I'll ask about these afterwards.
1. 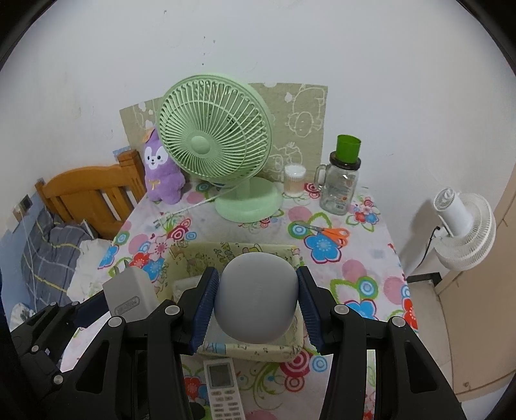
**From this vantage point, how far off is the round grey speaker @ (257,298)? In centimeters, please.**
10.4 cm

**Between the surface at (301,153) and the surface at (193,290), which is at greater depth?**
the surface at (301,153)

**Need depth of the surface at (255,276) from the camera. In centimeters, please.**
11.0 cm

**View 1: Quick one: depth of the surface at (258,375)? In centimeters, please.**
22.9 cm

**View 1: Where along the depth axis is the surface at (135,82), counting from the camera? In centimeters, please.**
37.8 cm

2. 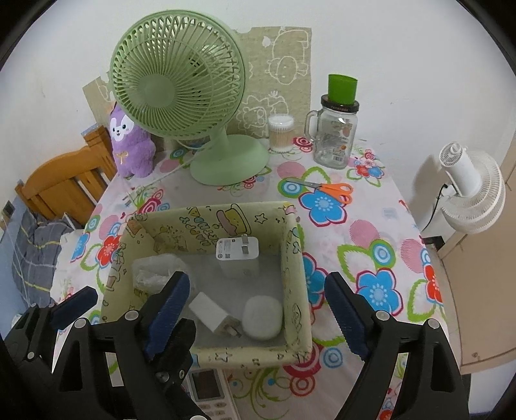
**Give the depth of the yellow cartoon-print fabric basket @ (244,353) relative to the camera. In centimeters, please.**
12.2 cm

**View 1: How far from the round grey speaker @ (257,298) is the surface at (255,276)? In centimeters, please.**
1.3 cm

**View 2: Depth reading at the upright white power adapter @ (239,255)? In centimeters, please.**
20.9 cm

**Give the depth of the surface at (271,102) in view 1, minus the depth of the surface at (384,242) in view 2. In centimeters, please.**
16.2 cm

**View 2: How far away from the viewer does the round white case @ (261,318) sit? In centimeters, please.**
19.8 cm

